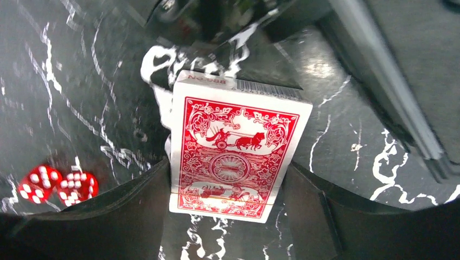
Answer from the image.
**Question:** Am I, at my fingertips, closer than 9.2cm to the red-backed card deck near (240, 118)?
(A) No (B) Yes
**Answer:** B

